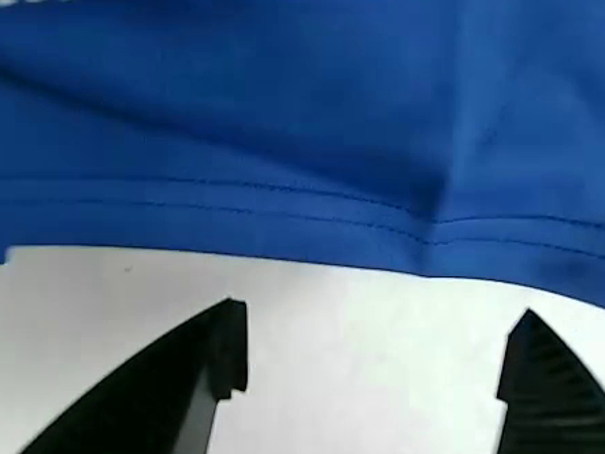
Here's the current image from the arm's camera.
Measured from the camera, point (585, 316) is 7 inches away.
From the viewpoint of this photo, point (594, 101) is 6 inches away.
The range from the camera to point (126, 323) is 7 inches.
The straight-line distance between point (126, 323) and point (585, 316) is 5 inches.
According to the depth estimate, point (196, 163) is 6 inches from the camera.
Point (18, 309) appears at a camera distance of 7 inches.
